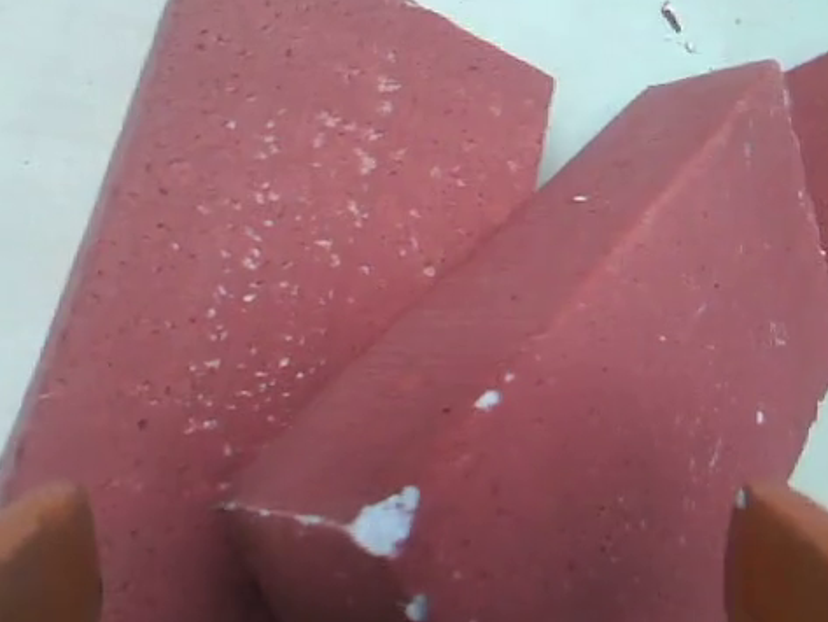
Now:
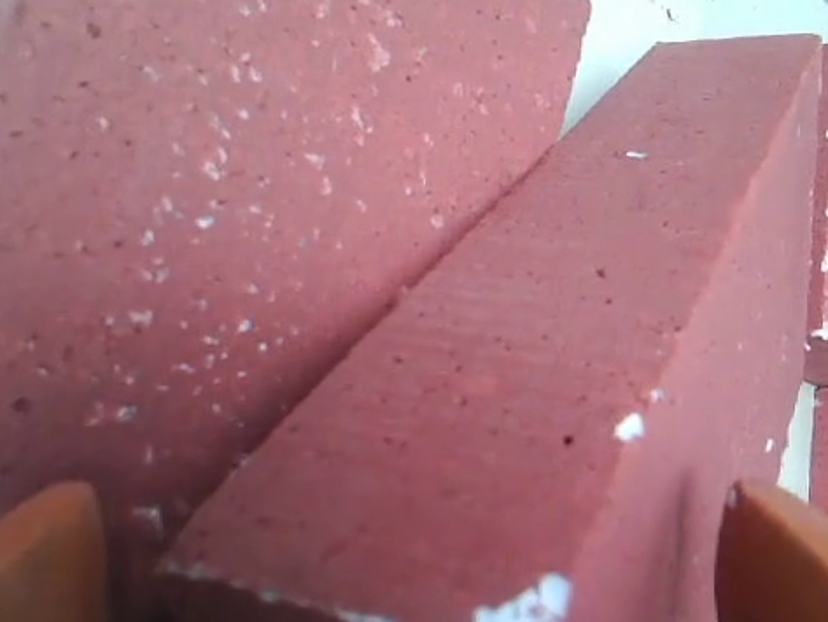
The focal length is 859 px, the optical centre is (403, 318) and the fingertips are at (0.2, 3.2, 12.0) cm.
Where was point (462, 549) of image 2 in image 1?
[366, 477]
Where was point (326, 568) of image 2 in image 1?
[294, 495]
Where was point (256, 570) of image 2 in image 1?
[260, 500]
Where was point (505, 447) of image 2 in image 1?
[409, 419]
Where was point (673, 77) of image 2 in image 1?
[636, 123]
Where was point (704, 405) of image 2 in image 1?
[600, 385]
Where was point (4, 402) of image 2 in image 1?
[133, 422]
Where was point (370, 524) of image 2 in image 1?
[323, 471]
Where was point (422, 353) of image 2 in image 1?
[382, 367]
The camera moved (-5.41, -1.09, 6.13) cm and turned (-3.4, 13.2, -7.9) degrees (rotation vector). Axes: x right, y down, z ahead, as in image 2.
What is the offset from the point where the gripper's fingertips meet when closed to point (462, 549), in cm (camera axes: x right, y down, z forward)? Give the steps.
In image 1: (366, 477)
Lens distortion: small
With the camera's turn undone = (366, 477) rotated by (3.4, -13.2, 7.9) degrees = (145, 409)
Disparity in x = 145 − 462 = -317 px
Pixels from centre = 145 − 403 = -258 px
Depth = (focal length × move right − pixels from centre × move ahead) / disparity = (859 × (-5.41) − (-258) × 6.13) / (-317) = (-4647.19 − (-1581.54)) / (-317) = -3065.65 / (-317) = 9.7 cm
Right of the camera = (x − centre x) × depth / focal length = (462 − 403) × 9.7 / 859 = 0.7 cm
Down from the camera = (y − centre y) × depth / focal length = (549 − 318) × 9.7 / 859 = 2.6 cm
Offset = (right, down, depth) − fingertips = (0.7, 2.6, 9.7) − (0.2, 3.2, 12.0) = (0.5, -0.6, -2.3) cm
Between the fingers? maybe
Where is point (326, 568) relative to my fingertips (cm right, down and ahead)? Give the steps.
In image 1: (294, 495)
Lens distortion: small
With the camera's turn undone = (294, 495) rotated by (3.4, -13.2, 7.9) degrees = (64, 420)
Disparity in x = 64 − 326 = -262 px
Pixels from centre = 64 − 403 = -339 px
Depth = (focal length × move right − pixels from centre × move ahead) / disparity = (859 × (-5.41) − (-339) × 6.13) / (-262) = (-4647.19 − (-2078.07)) / (-262) = -2569.12 / (-262) = 9.8 cm
Right of the camera = (x − centre x) × depth / focal length = (326 − 403) × 9.8 / 859 = -0.9 cm
Down from the camera = (y − centre y) × depth / focal length = (568 − 318) × 9.8 / 859 = 2.9 cm
Offset = (right, down, depth) − fingertips = (-0.9, 2.9, 9.8) − (0.2, 3.2, 12.0) = (-1.1, -0.3, -2.2) cm
Between the fingers? maybe
